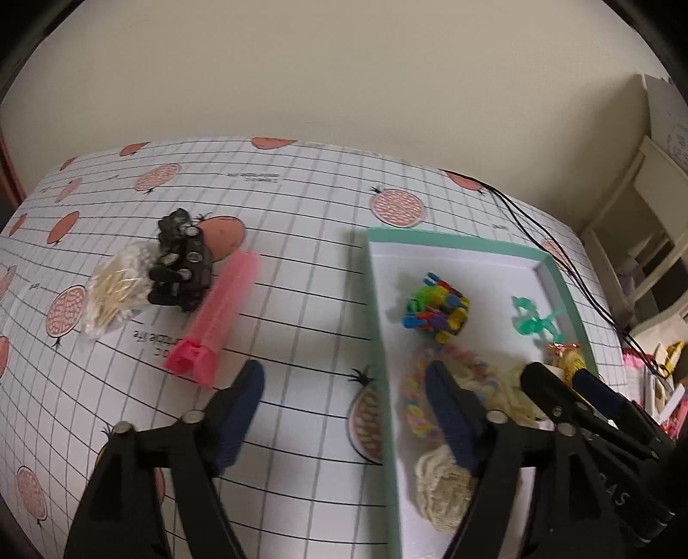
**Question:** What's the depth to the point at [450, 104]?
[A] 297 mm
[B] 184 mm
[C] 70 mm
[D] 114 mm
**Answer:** A

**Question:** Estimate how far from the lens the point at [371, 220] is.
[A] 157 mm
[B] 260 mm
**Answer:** B

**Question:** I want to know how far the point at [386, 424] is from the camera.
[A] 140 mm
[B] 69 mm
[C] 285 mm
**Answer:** A

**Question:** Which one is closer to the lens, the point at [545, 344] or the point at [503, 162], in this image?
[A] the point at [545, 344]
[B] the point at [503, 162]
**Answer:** A

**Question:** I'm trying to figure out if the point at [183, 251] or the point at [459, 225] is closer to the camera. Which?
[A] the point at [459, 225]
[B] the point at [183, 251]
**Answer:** B

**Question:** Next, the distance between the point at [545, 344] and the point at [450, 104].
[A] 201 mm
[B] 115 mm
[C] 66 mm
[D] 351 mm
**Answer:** D

